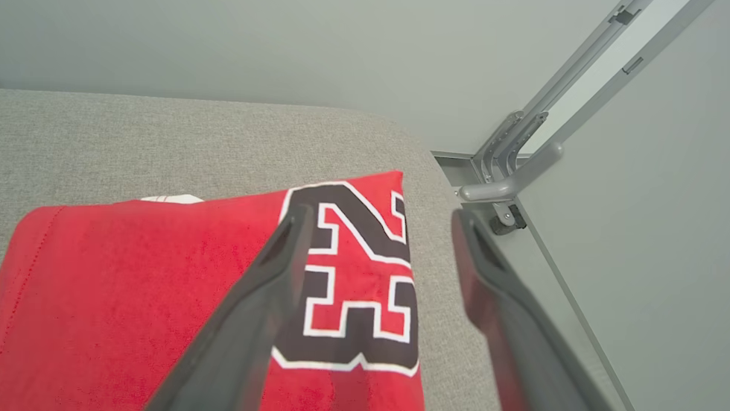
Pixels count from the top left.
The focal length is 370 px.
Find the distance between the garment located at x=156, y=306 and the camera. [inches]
6.9 in

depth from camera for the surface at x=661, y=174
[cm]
56.6 cm

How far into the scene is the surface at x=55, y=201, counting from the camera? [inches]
9.4 in

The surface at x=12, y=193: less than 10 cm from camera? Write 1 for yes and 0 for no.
0

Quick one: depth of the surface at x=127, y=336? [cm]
17.0 cm

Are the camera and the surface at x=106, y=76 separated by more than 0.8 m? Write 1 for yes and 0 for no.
0

